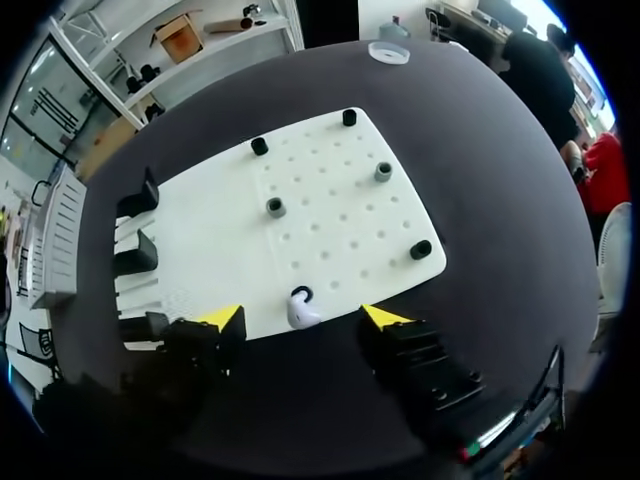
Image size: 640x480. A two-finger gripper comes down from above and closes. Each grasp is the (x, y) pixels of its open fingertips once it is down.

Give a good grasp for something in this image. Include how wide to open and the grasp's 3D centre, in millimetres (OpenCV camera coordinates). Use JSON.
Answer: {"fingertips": [[290, 281], [324, 337]], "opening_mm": 40, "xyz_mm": [0, 45, 120]}

